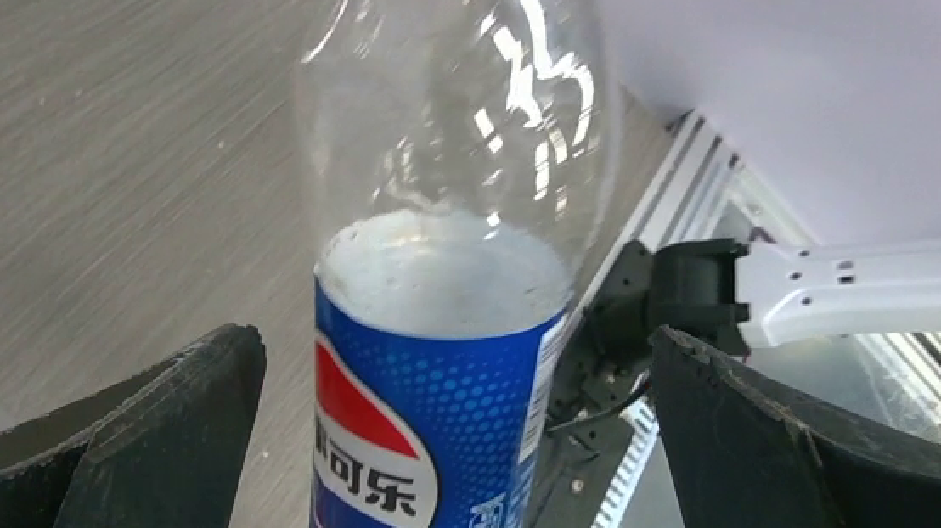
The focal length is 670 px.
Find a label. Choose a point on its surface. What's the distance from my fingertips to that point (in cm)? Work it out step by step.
Where the fingertips would meet: pixel (455, 341), depth: about 14.9 cm
Label: pixel (428, 425), depth: about 11.4 cm
Ahead = object depth - fingertip depth = 11.4 - 14.9 = -3.5 cm
Right of the fingertips: about -0.4 cm
Down from the fingertips: about 1.0 cm
Distance = sqrt(ahead^2 + right^2 + down^2) = sqrt((-3.5)^2 + (-0.4)^2 + 1.0^2) = 3.7 cm
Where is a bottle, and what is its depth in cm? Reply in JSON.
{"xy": [456, 87], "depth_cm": 10.2}
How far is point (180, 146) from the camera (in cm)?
44.6
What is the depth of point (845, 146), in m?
0.690
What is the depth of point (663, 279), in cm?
48.5
